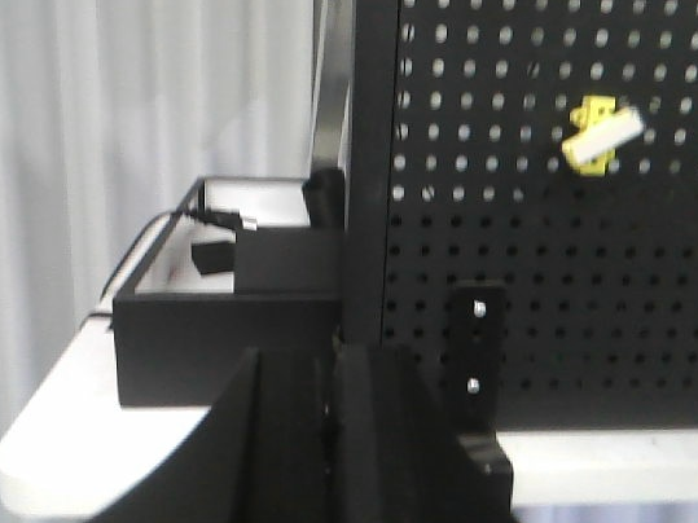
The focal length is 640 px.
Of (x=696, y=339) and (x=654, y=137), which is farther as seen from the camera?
(x=696, y=339)

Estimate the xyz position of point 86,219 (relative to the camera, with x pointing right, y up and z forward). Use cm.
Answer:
(-43.7, 7.0, 104.8)

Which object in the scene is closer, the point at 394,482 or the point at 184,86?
the point at 394,482

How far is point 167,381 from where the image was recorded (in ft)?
1.264

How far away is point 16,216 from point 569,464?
93.5 centimetres

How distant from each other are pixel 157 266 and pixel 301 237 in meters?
0.125

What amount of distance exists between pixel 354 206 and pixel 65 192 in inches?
34.74

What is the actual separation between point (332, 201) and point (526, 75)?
0.382m

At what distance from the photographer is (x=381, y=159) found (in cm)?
32.2

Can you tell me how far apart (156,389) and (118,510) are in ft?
1.097

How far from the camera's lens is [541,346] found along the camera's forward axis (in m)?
0.364

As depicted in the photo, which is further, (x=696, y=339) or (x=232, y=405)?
(x=696, y=339)

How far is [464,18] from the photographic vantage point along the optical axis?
0.305 meters

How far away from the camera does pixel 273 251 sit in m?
0.391

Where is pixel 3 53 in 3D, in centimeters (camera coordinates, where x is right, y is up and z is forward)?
(-52.3, 31.4, 94.0)

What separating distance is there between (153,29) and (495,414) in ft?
2.821

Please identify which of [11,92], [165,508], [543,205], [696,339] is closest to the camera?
[165,508]

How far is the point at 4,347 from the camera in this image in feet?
3.531

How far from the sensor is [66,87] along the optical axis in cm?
99.8

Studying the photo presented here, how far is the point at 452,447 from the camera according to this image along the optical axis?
0.283ft

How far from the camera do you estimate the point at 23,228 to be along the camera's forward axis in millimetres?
1021

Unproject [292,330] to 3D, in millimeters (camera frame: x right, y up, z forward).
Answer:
(-34, -41, 382)

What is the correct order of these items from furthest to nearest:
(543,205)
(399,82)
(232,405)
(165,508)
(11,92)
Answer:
(11,92) > (543,205) > (399,82) > (232,405) > (165,508)
